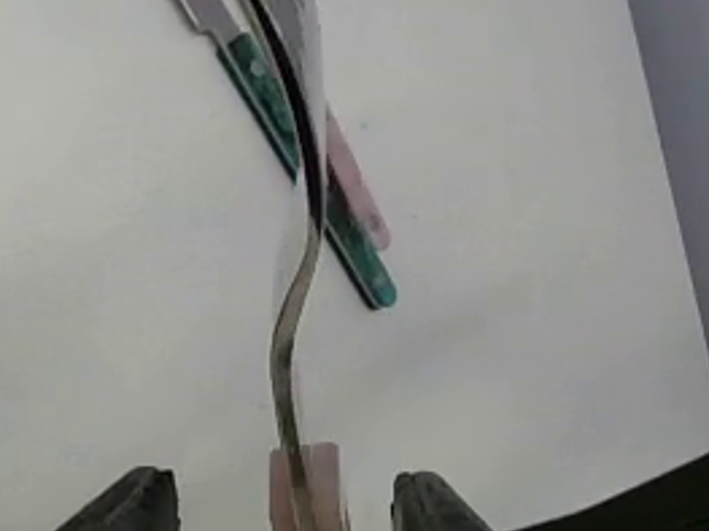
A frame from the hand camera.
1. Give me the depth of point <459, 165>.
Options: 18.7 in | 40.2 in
18.7 in
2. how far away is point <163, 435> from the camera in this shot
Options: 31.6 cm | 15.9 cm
31.6 cm
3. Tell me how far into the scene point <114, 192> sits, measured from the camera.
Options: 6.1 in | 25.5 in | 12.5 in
12.5 in
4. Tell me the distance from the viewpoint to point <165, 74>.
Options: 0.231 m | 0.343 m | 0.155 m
0.343 m
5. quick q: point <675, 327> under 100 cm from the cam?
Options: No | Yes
Yes
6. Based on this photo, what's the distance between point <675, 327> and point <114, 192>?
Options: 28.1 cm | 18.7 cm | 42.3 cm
42.3 cm
